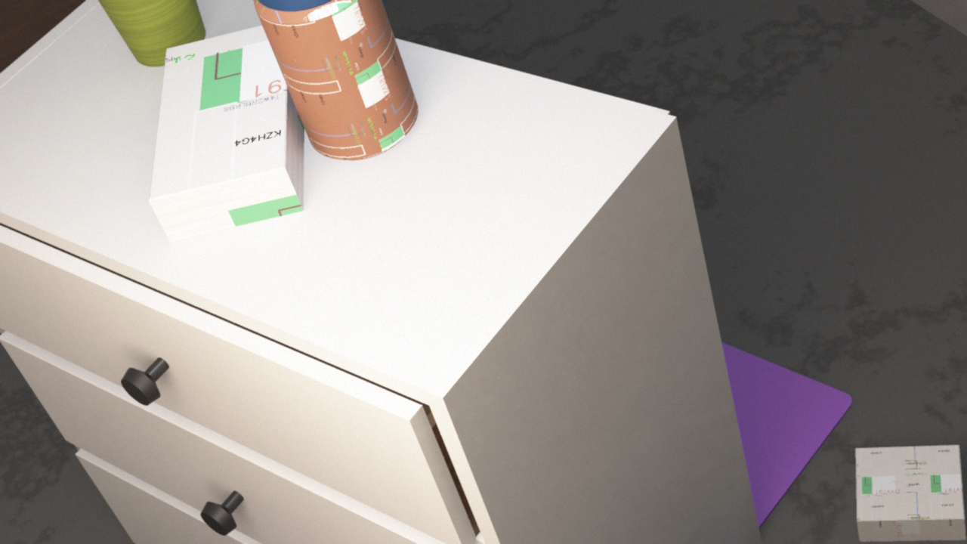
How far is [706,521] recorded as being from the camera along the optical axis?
119.7 cm

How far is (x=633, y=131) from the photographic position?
3.239 feet

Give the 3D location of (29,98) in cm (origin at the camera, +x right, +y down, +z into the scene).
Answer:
(-32.9, -12.6, 117.1)

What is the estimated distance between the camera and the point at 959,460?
127.2 centimetres

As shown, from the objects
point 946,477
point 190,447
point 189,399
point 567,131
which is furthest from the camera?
point 946,477

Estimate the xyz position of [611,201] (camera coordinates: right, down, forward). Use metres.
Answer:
(0.076, -0.042, 0.954)

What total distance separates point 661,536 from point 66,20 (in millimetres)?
591

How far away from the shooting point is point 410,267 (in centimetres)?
94.9

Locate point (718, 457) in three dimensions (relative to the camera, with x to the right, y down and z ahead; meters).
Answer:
(0.171, 0.135, 1.180)

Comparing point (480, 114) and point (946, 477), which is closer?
point (480, 114)

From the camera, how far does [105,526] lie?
1.476m

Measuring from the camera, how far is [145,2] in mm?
1115

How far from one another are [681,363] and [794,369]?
0.354 metres

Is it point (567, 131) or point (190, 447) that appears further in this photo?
point (190, 447)

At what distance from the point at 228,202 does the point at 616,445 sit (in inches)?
11.55

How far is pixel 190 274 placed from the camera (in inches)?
39.06

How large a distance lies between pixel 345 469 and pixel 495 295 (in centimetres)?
16.4

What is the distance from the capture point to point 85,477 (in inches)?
60.05

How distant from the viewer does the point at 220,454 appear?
112.1 centimetres

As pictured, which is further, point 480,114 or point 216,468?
point 216,468

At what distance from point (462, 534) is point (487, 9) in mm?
1044

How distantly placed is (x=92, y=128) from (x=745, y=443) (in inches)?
23.66

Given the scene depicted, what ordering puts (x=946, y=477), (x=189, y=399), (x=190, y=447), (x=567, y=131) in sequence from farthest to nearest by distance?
(x=946, y=477) > (x=190, y=447) > (x=189, y=399) > (x=567, y=131)
